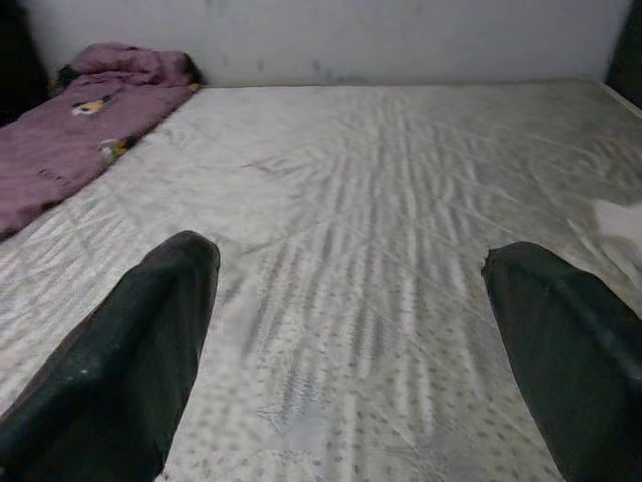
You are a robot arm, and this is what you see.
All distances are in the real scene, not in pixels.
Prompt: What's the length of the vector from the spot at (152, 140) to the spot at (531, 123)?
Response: 38 inches.

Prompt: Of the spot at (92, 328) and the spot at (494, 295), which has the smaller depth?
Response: The spot at (92, 328).

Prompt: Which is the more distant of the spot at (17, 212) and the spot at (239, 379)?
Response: The spot at (17, 212).

